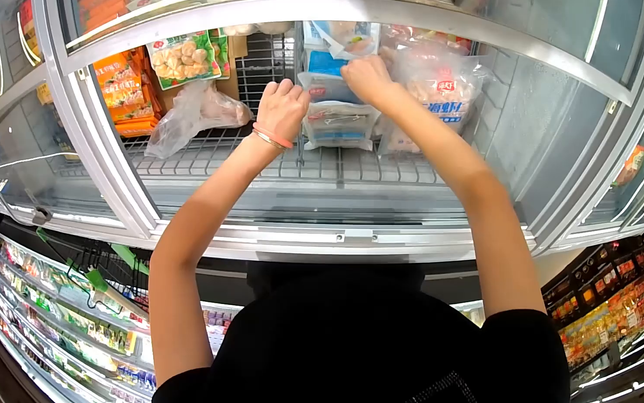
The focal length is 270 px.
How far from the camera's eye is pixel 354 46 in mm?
446

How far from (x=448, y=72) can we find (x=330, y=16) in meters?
0.379

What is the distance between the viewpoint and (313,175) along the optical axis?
59.6cm

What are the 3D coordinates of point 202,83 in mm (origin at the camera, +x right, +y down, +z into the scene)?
(-303, -287, 572)

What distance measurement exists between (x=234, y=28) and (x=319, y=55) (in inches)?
8.13

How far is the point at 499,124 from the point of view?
43.7 cm

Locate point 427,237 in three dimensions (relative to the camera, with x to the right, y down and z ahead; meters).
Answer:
(0.159, 0.056, 0.383)

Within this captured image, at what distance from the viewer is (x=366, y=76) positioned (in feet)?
1.247

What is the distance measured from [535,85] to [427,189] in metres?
0.336

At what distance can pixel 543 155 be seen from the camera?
32.5cm

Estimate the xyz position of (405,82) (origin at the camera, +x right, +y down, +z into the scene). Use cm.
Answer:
(15.5, -22.2, 45.1)

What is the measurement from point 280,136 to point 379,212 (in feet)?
1.030

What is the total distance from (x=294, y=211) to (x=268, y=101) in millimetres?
272

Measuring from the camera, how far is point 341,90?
49.8 centimetres

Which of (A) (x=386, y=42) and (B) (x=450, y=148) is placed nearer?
(B) (x=450, y=148)

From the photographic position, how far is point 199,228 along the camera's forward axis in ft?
0.966

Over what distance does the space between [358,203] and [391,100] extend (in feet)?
0.903

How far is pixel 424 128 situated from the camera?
12.59 inches

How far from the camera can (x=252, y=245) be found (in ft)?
1.262
